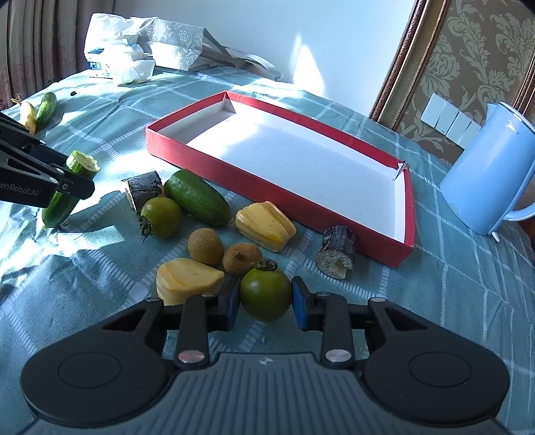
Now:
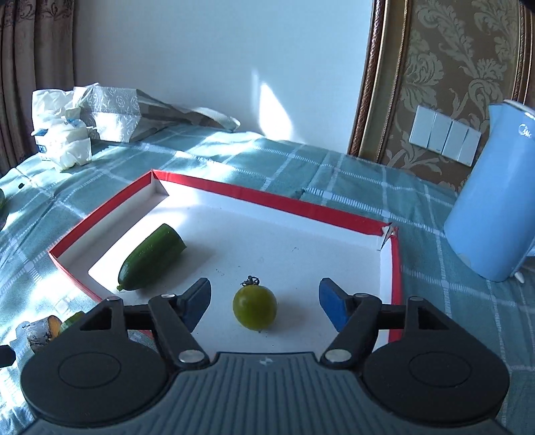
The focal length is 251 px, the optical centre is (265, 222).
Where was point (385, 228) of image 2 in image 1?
[400, 164]
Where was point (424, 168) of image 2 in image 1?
[429, 144]
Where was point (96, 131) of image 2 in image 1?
[152, 57]
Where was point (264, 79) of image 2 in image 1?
[306, 43]
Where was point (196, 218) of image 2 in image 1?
[262, 131]
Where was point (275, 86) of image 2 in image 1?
[314, 50]
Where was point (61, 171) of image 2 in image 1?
[118, 85]
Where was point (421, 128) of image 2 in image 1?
[432, 111]
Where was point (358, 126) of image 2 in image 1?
[381, 98]
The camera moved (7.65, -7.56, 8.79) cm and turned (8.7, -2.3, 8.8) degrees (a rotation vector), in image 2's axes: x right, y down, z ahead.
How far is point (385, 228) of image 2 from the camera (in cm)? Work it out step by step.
Match in image 1: (400, 164)
Lens distortion: too large to triangulate
Estimated depth ≈ 25.4 cm
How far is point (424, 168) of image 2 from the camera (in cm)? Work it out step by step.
Match in image 1: (429, 144)
Lens distortion: too large to triangulate
Estimated depth ≈ 49.1 cm
